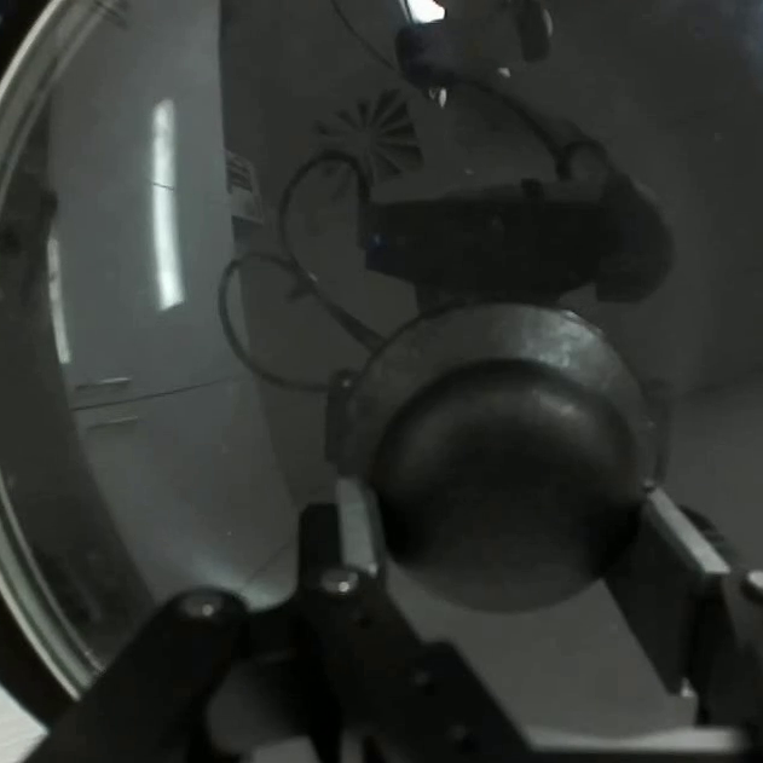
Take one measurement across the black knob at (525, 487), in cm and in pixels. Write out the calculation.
Real size ≈ 5.5 cm
Endpoints: (425, 319), (584, 586)
Size in the image = √((584 − 425)² + (586 − 319)²) = 311 px
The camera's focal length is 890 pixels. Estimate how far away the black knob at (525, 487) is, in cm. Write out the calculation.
Depth = focal length × real size ÷ size in the image = 890 × 5.5 ÷ 311 = 15.7 cm
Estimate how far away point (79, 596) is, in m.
0.220
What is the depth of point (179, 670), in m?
0.107
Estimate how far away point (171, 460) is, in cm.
21.5
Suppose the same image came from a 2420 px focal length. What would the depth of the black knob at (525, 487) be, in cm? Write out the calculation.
Depth = focal length × real size ÷ size in the image = 2420 × 5.5 ÷ 311 = 42.8 cm
